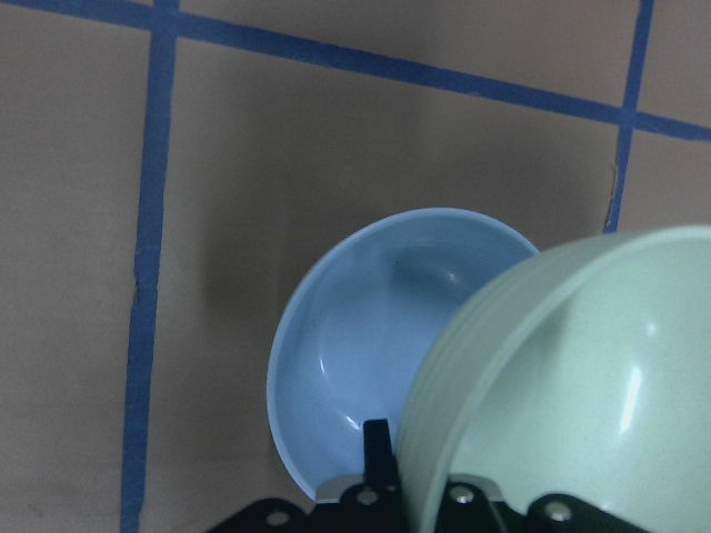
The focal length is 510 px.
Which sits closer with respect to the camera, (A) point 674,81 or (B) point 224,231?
(B) point 224,231

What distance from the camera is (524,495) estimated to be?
6.72 inches

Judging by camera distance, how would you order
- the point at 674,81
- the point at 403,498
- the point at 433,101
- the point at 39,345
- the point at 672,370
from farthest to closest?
the point at 674,81
the point at 433,101
the point at 39,345
the point at 672,370
the point at 403,498

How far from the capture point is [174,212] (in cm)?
22.0

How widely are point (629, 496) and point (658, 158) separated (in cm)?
20.1

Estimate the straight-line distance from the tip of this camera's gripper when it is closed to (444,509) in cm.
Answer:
5.2

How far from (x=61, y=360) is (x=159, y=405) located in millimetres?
45

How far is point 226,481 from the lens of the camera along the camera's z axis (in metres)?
0.244

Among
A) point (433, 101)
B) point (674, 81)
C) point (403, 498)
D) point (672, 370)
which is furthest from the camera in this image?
point (674, 81)

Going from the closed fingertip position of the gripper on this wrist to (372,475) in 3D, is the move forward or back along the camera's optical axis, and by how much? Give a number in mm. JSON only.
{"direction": "back", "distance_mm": 36}

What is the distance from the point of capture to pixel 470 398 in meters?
0.109

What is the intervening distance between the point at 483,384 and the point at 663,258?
75 millimetres

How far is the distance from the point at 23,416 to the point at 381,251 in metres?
0.167

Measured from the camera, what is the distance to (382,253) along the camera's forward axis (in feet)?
0.768

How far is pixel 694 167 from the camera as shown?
0.302 meters

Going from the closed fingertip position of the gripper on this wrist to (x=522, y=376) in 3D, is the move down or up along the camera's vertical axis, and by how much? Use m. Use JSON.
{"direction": "up", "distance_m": 0.023}

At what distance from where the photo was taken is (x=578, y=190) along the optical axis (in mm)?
280

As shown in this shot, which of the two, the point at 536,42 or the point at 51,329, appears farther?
the point at 536,42

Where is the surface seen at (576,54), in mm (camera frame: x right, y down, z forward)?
(112, -110, 267)

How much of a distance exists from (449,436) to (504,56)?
20.8cm

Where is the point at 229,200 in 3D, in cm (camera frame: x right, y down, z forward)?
(-5.7, -2.9, 22.5)

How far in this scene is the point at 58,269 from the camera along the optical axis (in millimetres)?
210

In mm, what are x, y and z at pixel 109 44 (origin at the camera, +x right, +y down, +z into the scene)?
(-100, -88, 203)

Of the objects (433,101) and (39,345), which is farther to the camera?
(433,101)

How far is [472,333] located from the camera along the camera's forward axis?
129mm

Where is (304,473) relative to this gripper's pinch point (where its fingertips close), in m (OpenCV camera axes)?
(-0.035, 0.028, 0.052)

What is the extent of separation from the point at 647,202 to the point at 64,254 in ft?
0.985
